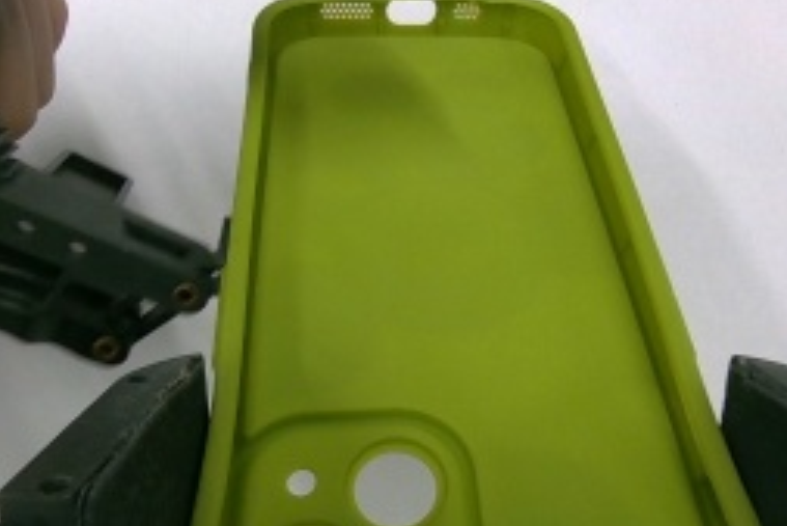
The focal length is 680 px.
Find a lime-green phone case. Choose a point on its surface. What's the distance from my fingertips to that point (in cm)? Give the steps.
Where the fingertips would meet: at (455, 389), depth: about 11.2 cm
Lime-green phone case: at (452, 356), depth: about 9.8 cm
Forward = object depth - fingertip depth = 9.8 - 11.2 = -1.4 cm
Right of the fingertips: about -0.2 cm
Down from the fingertips: about -0.6 cm
Distance = sqrt(forward^2 + right^2 + down^2) = sqrt((-1.4)^2 + (-0.2)^2 + (-0.6)^2) = 1.5 cm
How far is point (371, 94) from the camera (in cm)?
14.9
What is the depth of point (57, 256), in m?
0.137
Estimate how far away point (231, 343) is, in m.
0.091
